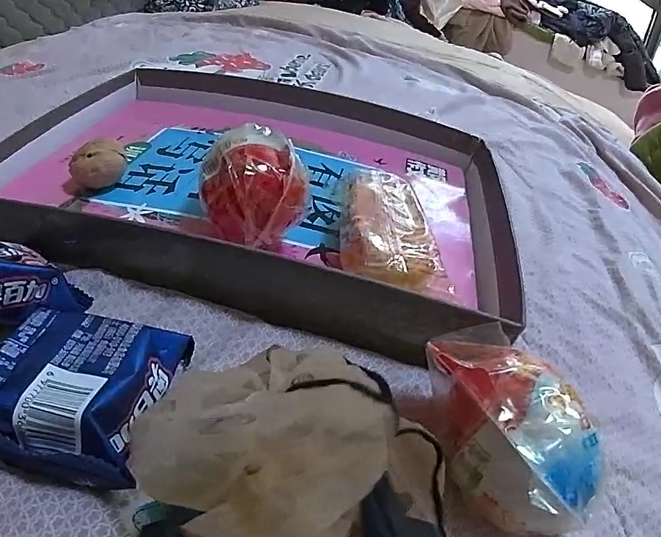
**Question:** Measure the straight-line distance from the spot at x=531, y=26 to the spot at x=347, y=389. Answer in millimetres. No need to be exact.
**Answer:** 2822

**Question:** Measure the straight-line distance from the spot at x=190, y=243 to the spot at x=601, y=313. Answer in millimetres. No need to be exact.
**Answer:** 240

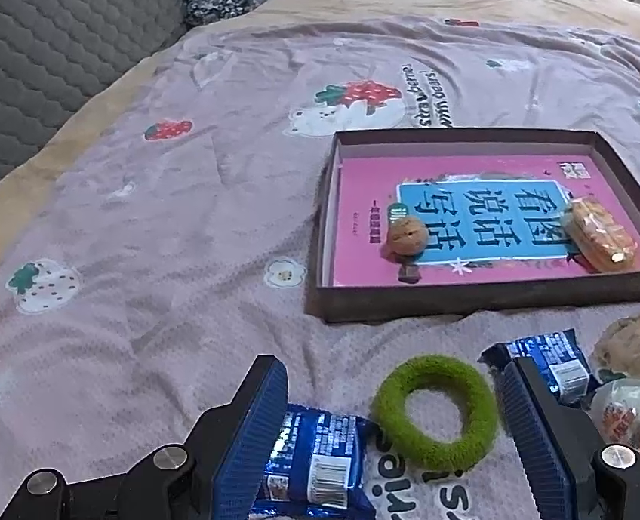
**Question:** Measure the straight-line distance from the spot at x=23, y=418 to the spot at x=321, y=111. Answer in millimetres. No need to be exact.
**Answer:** 489

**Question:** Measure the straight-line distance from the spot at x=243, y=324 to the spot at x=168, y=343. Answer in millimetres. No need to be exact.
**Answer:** 60

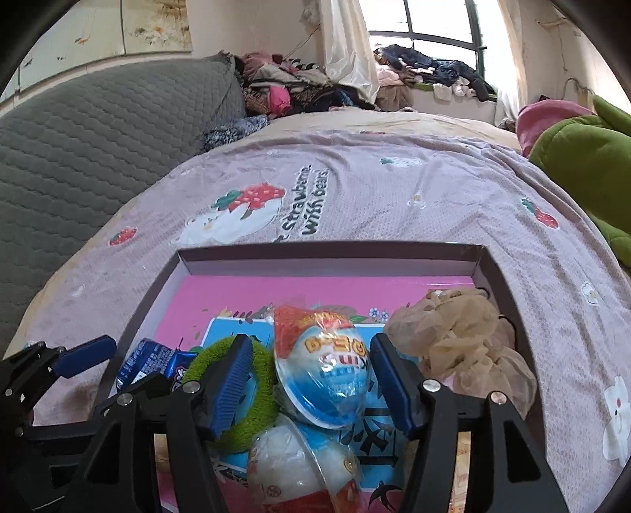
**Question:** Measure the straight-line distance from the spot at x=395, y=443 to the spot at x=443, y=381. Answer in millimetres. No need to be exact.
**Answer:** 61

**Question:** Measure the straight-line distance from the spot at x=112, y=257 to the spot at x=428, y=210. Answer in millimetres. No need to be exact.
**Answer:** 488

